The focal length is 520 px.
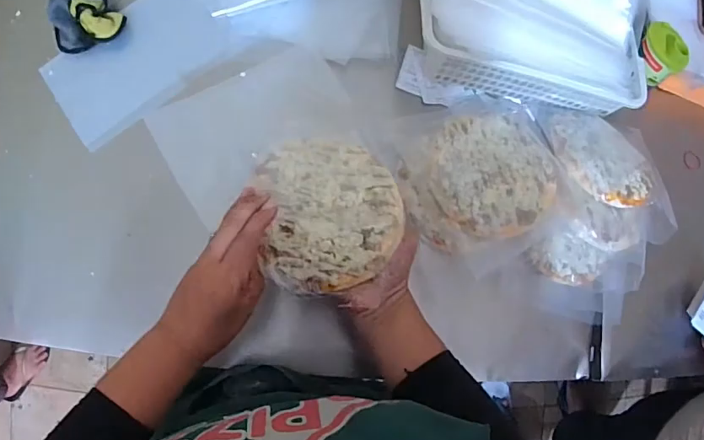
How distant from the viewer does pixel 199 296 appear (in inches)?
15.32

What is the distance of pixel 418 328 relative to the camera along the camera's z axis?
0.458 meters

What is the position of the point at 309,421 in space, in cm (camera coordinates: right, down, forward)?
(-2.1, 11.7, 28.4)

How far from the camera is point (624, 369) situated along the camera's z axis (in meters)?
0.602

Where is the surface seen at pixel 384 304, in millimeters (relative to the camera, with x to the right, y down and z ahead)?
(31, 75, 466)

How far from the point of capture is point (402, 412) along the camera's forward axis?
0.310 meters

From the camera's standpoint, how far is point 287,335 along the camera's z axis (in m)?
0.649

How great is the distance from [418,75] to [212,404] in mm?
468

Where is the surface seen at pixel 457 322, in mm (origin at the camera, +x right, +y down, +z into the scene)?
(125, 116, 581)

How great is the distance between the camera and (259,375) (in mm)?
469

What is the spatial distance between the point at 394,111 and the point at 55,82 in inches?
17.86

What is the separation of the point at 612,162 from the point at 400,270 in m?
0.330

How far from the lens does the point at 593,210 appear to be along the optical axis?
0.581 metres

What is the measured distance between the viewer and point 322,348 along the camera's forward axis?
63.6cm

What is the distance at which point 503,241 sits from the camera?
1.949ft
